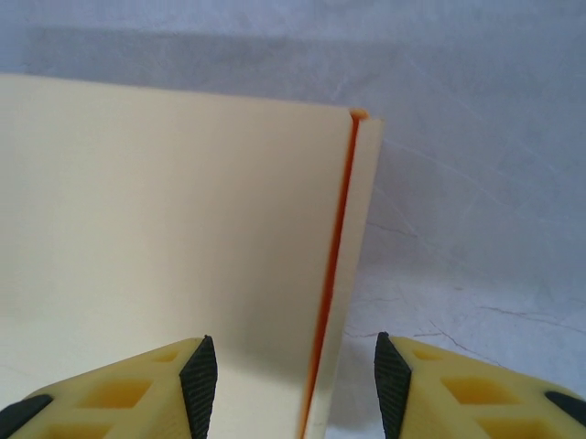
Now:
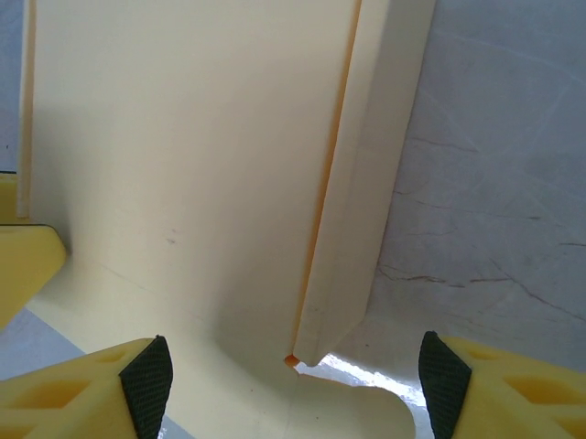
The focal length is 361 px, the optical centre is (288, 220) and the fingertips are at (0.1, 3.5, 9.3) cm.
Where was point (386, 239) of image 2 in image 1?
[347, 304]
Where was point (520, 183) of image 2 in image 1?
[448, 262]
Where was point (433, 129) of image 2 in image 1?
[383, 217]
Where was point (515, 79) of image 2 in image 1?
[442, 184]
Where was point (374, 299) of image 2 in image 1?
[340, 359]
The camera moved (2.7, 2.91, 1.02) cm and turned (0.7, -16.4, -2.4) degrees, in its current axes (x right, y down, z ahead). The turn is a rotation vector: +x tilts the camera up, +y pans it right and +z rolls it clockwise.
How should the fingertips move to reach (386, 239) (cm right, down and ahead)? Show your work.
Same point in image 1: (347, 304)
Lens distortion: small
Without the rotation = (347, 304) rotated by (-0.7, 16.4, 2.4) degrees = (458, 322)
Shift in y = 322 - 239 = 83 px
Pixels from centre = 322 - 220 = 102 px
Depth = (focal length · move down - pixels from centre · move ahead) / shift = (361 · 2.91 - 102 · 1.02) / 83 = (1050.51 - 104.04) / 83 = 946.47 / 83 = 11.4 cm
Right of the camera = (x - centre x) · depth / focal length = (386 - 288) · 11.4 / 361 = 3.1 cm
Down from the camera = (y - centre y) · depth / focal length = (239 - 220) · 11.4 / 361 = 0.6 cm
Offset = (right, down, depth) - fingertips = (3.1, 0.6, 11.4) - (0.1, 3.5, 9.3) = (3.0, -2.9, 2.1) cm
If I closed now, would that point be between the fingertips? no
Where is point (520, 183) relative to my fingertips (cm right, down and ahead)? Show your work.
Same point in image 1: (448, 262)
Lens distortion: small
Without the rotation = (448, 262) rotated by (-0.7, 16.4, 2.4) degrees = (592, 286)
Shift in y = 286 - 183 = 103 px
Pixels from centre = 286 - 220 = 66 px
Depth = (focal length · move down - pixels from centre · move ahead) / shift = (361 · 2.91 - 66 · 1.02) / 103 = (1050.51 - 67.32) / 103 = 983.19 / 103 = 9.5 cm
Right of the camera = (x - centre x) · depth / focal length = (520 - 288) · 9.5 / 361 = 6.1 cm
Down from the camera = (y - centre y) · depth / focal length = (183 - 220) · 9.5 / 361 = -1.0 cm
Offset = (right, down, depth) - fingertips = (6.1, -1.0, 9.5) - (0.1, 3.5, 9.3) = (6.0, -4.5, 0.2) cm
If I closed now, would that point be between the fingertips? no
